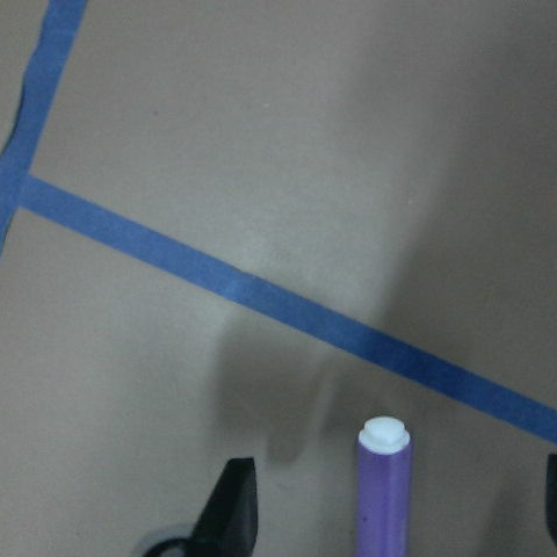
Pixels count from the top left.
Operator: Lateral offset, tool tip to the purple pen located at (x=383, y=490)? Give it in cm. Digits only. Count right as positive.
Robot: -0.5
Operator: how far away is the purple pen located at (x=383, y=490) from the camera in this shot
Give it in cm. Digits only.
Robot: 15.8
